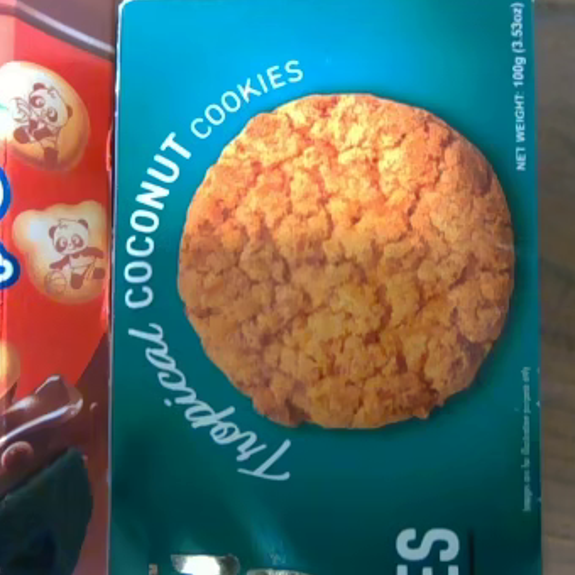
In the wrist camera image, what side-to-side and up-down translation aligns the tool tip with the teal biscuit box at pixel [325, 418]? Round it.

Left: 0.00 meters, up: 0.01 meters

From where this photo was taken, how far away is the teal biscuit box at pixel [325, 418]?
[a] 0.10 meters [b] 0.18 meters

a

